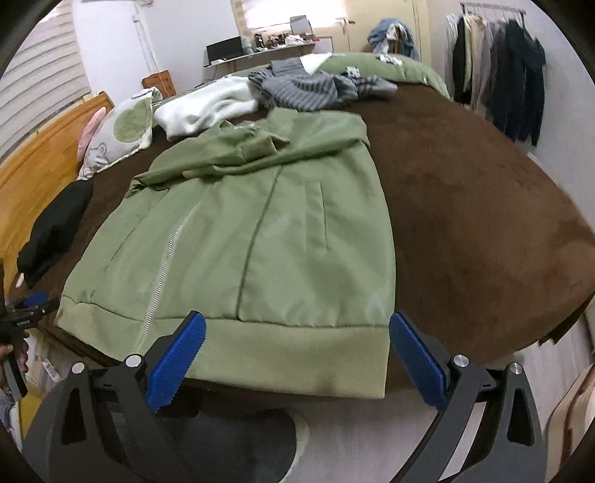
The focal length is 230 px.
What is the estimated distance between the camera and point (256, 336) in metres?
0.172

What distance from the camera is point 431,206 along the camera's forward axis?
254 mm

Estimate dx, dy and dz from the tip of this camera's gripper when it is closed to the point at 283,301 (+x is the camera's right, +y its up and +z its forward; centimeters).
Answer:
(-1.2, -0.8, 5.9)

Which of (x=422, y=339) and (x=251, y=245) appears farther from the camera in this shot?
(x=251, y=245)

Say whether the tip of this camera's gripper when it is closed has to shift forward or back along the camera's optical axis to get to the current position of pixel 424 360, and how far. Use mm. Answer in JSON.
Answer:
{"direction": "back", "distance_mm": 60}

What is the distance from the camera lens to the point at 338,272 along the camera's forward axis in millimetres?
201

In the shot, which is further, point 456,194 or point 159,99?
point 159,99

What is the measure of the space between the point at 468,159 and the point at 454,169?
0.070 metres

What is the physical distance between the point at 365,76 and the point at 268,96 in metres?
0.439

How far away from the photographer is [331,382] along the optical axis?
0.148 m

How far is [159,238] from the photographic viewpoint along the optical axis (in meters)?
0.279

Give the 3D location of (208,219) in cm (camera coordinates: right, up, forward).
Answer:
(-11.7, 3.9, 29.1)

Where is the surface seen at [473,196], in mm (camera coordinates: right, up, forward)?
(254, 74, 252)

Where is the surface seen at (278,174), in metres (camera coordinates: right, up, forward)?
(-0.028, 0.115, 0.344)

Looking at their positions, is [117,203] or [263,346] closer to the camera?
[263,346]

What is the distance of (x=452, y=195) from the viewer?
0.852 feet

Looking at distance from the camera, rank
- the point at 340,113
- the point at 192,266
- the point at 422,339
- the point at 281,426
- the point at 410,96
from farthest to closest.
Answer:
the point at 410,96 → the point at 340,113 → the point at 281,426 → the point at 192,266 → the point at 422,339

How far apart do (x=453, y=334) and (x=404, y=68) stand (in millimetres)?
1086

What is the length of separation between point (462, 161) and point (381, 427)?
0.589 meters

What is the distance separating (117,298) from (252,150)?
12.42 inches

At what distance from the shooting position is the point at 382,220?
0.748 feet

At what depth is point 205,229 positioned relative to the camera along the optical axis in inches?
10.93

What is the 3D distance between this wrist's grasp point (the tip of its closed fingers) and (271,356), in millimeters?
60

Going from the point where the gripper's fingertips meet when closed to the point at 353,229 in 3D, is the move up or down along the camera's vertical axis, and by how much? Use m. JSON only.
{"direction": "up", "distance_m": 0.056}

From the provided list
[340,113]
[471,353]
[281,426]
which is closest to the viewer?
[471,353]

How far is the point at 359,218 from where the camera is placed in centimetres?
24.0

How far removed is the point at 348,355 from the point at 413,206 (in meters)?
0.201
